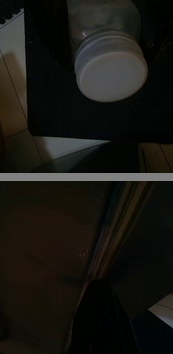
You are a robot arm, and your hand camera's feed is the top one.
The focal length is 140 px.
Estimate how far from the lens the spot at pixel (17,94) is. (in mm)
819 millimetres
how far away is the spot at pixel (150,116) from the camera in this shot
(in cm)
61.2 centimetres
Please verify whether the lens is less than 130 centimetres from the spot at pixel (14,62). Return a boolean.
true
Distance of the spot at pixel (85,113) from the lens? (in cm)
69.2 centimetres
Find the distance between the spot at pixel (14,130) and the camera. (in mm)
827 millimetres
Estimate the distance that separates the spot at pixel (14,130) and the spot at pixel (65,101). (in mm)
377 millimetres
